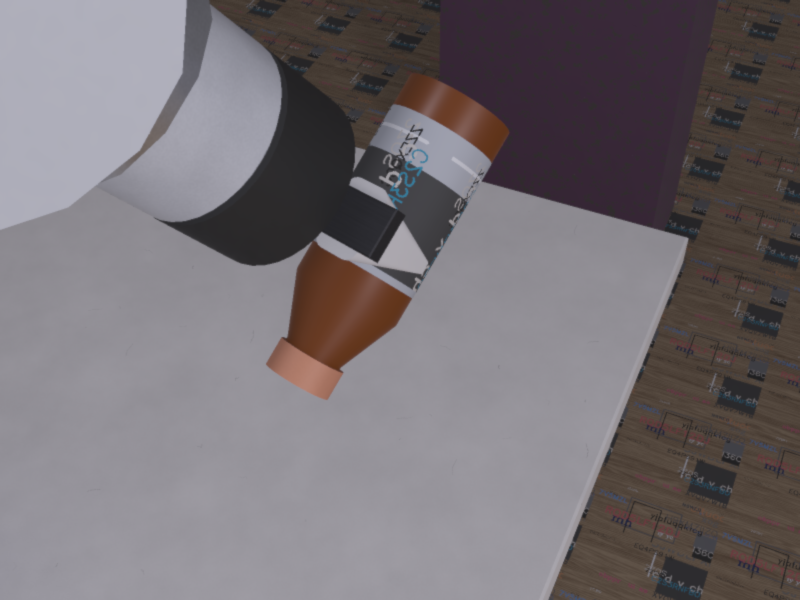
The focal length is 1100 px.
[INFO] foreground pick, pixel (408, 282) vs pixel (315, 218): pixel (315, 218)
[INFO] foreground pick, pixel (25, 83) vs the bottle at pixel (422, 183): pixel (25, 83)
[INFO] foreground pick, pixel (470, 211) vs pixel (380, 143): pixel (380, 143)
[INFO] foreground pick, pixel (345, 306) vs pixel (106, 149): pixel (106, 149)
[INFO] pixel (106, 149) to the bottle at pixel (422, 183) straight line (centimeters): 17.3
